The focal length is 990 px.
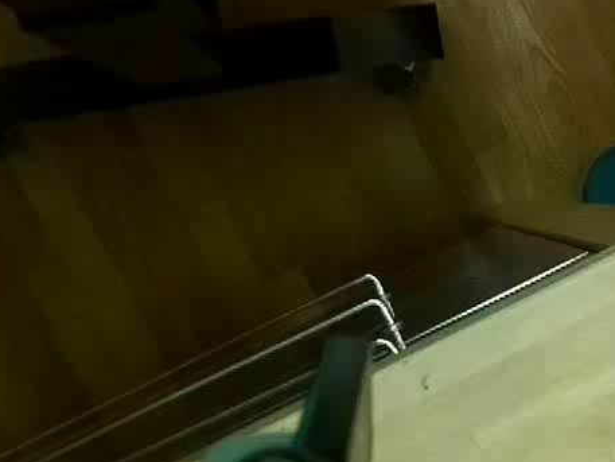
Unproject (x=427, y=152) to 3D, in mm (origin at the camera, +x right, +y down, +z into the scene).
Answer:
(169, -110, 1380)

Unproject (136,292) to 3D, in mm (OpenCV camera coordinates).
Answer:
(-231, 86, 1402)

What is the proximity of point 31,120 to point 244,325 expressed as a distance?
383 mm

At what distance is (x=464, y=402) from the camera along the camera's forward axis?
19.29 inches

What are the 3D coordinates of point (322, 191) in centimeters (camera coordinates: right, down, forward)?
(2.3, -5.4, 138.7)

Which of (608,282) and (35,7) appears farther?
(35,7)

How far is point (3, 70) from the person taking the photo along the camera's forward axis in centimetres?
127.3

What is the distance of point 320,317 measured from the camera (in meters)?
1.370

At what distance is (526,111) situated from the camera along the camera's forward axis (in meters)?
1.373

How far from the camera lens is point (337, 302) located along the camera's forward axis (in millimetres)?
1378

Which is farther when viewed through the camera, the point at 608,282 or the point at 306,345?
the point at 306,345

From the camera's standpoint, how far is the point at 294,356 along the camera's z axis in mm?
1357

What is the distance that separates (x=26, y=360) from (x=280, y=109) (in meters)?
0.488

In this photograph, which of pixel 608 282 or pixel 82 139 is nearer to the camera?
pixel 608 282

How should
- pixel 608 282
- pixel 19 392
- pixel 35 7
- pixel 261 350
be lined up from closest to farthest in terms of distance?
pixel 608 282 → pixel 35 7 → pixel 261 350 → pixel 19 392

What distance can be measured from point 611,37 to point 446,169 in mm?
301

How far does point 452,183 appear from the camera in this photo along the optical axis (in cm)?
138.0

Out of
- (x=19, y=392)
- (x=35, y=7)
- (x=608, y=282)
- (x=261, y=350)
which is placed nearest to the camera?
(x=608, y=282)

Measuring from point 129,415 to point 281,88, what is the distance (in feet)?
1.610

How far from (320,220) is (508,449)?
2.988 feet

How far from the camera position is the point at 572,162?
137.3 centimetres

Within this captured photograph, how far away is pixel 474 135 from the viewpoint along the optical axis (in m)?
1.377

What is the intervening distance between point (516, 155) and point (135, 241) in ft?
1.776
